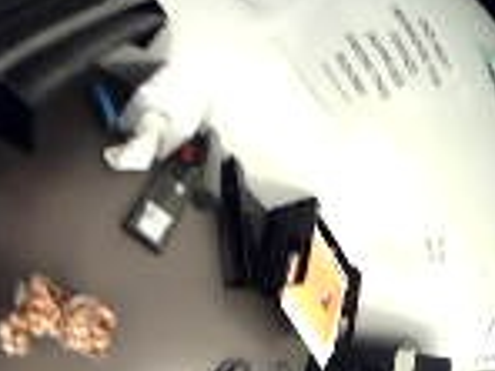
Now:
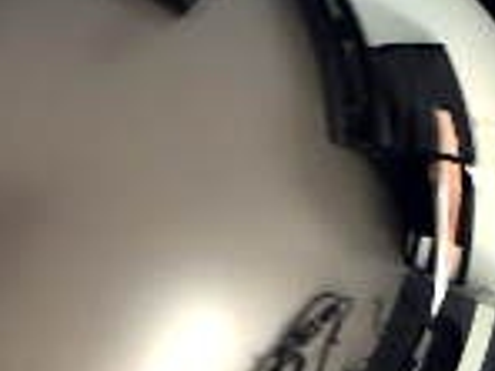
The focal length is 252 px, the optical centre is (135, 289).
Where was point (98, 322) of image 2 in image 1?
[125, 367]
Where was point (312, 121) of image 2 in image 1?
[214, 281]
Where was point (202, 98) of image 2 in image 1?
[162, 286]
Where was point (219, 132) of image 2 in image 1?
[168, 297]
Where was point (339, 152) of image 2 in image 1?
[232, 290]
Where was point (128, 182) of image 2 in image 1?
[137, 319]
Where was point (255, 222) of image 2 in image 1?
[184, 330]
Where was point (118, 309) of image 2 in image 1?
[132, 362]
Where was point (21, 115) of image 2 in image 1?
[105, 296]
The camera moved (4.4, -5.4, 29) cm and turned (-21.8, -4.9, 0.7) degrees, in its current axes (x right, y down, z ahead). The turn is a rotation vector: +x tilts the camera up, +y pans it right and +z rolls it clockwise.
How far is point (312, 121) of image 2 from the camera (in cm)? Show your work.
Match in image 1: (214, 281)
Lens distortion: too large to triangulate
Estimated depth ~ 17.5 cm
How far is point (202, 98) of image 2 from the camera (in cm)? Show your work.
Match in image 1: (162, 286)
Lens distortion: too large to triangulate
Estimated depth ~ 13.8 cm
